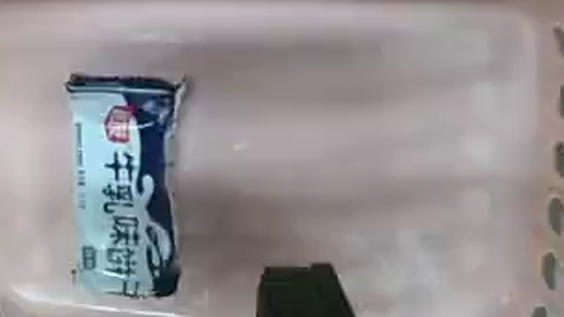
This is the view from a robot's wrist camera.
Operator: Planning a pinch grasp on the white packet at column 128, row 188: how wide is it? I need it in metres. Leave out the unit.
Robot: 0.037
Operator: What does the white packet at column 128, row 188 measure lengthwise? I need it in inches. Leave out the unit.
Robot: 3.5
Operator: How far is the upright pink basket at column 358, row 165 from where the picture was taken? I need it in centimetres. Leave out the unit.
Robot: 29.6
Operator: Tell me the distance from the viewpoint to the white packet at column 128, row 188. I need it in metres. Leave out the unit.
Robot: 0.283
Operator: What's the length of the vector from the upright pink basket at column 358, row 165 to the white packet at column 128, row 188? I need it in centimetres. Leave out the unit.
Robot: 9.5
